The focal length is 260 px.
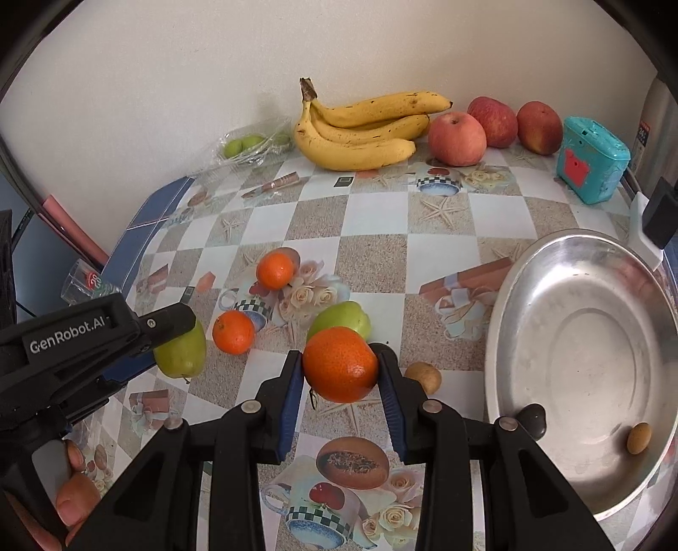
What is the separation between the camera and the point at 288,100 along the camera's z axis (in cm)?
35.9

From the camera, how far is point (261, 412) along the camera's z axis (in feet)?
0.233

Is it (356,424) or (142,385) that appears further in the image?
(142,385)

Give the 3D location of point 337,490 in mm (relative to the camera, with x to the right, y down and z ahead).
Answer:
(-1, 143, 147)

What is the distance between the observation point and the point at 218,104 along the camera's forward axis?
0.376 meters

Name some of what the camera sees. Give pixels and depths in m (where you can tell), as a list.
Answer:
- green apple (182, 355): 0.135 m
- teal box (591, 158)
- tangerine (340, 363): 0.105 m
- small brown fruit (638, 438)
- steel bowl (529, 297): 0.165 m
- small yellowish fruit (423, 377)

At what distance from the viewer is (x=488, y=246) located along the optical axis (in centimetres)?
20.6

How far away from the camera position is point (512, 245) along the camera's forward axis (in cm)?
19.9

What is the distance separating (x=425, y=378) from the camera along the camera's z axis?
15.2 centimetres

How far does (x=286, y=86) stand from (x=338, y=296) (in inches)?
15.04

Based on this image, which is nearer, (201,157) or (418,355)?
(418,355)

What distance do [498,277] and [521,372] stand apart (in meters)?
0.083

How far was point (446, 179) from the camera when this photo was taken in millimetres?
259

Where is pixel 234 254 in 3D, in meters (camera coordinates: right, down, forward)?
(-0.128, -0.046, 0.301)

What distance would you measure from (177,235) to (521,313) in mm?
466

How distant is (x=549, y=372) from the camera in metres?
0.141

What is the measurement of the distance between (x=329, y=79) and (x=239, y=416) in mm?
454
